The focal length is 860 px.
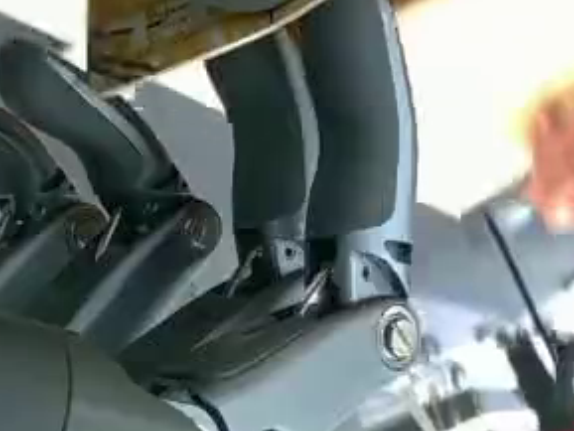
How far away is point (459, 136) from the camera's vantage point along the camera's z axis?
60.3 centimetres

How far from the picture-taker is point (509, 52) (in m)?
0.529

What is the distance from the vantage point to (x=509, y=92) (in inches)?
22.55

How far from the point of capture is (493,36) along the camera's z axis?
50.6 centimetres

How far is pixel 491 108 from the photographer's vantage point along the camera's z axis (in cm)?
58.3
